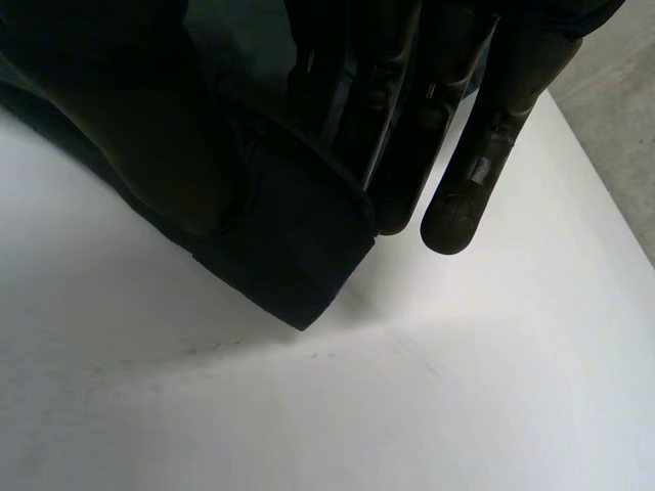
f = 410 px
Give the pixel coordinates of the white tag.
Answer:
can't see any white tag
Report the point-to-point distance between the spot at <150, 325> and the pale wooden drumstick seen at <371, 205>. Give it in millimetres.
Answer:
no pale wooden drumstick in this image
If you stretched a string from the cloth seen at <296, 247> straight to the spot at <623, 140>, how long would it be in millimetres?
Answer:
563
